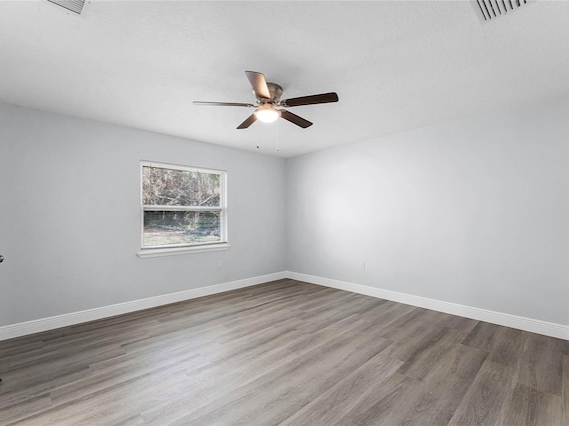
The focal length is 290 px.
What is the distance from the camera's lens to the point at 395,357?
263cm

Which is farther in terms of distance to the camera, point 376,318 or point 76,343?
point 376,318

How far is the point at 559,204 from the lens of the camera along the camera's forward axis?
299 centimetres

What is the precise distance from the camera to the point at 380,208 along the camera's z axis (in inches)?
177

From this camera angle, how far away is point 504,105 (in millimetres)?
3203

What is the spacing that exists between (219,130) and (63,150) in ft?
6.19

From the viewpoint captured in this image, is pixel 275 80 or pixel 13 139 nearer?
pixel 275 80

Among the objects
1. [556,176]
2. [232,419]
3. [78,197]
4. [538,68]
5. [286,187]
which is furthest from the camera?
[286,187]

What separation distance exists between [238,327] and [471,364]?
7.63 ft

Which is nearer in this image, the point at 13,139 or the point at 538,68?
the point at 538,68

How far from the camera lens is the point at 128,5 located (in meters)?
1.76

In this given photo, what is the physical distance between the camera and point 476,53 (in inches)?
86.9

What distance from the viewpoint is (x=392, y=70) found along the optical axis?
248 centimetres

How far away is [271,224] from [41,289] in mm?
3545

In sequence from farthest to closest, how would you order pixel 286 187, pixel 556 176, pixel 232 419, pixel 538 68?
pixel 286 187
pixel 556 176
pixel 538 68
pixel 232 419

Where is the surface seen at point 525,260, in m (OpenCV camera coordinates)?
(2.69, 0.53, 3.19)

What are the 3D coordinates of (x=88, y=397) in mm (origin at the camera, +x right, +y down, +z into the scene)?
(-1405, 1328, 2123)

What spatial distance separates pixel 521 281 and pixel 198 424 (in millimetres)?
3534

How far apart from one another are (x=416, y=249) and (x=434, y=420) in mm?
2566

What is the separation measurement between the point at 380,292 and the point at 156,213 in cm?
360

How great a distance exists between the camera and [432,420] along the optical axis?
72.3 inches

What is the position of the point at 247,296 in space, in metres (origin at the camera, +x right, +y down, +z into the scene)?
(-0.58, 1.33, 4.66)

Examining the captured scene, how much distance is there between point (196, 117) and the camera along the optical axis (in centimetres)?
362
